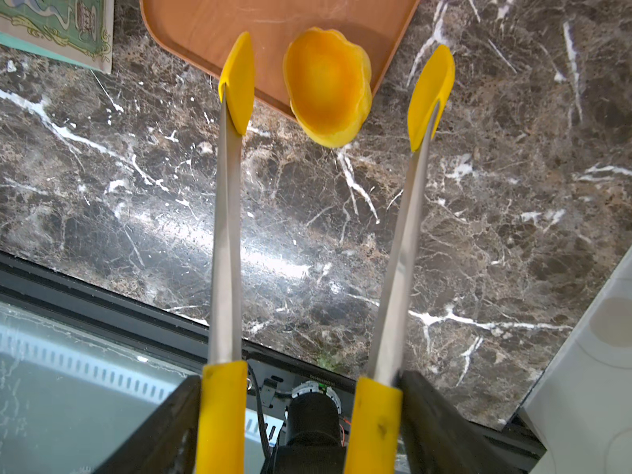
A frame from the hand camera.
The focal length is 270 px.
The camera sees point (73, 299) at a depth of 12 in.
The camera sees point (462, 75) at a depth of 10 in.
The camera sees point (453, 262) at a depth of 12 in.
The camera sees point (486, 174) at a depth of 11 in.
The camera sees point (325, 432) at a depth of 12 in.
